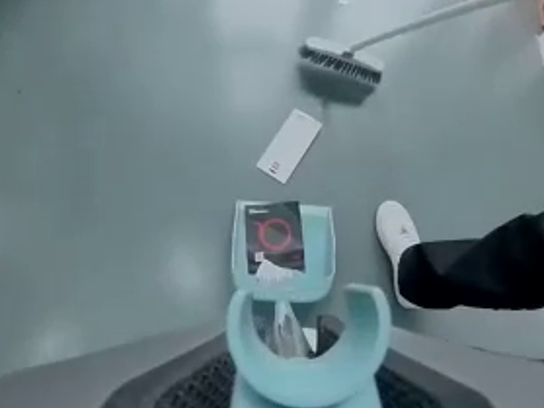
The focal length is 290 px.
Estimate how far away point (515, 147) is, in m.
0.926
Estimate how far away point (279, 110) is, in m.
0.845
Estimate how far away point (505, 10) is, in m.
1.122
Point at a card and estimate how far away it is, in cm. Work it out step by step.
Location: (293, 147)
Edge pixels: (269, 176), (309, 116)
Span in pixels = √((309 − 269)² + (176 − 116)²) = 72 px
Physical span ≈ 21.3 cm
Depth = focal length × physical span / span in pixels = 290 × 21.3 / 72 = 85.8 cm
